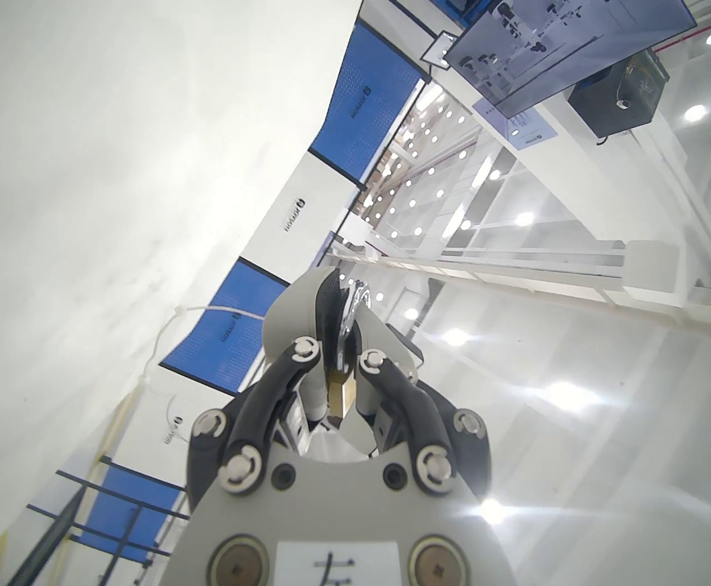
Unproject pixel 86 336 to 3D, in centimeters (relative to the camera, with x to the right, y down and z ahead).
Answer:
(-16.3, 2.7, 15.7)

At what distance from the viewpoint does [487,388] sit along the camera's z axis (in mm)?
6754

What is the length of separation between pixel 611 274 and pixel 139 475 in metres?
8.450

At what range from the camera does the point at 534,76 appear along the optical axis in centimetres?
184.6

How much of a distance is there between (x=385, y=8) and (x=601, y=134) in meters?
2.621

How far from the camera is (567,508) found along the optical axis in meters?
4.738

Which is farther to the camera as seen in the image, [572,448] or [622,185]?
[572,448]

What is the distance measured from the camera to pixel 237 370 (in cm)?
309.3

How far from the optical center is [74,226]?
0.100 metres

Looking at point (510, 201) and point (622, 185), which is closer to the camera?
point (622, 185)

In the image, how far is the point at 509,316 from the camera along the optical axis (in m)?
6.925

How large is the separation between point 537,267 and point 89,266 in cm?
785.2

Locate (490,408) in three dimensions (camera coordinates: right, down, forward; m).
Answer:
(3.649, 2.913, 6.532)

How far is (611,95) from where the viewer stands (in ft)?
7.124

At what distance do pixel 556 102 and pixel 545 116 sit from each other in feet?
0.524

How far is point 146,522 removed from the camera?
3375 mm
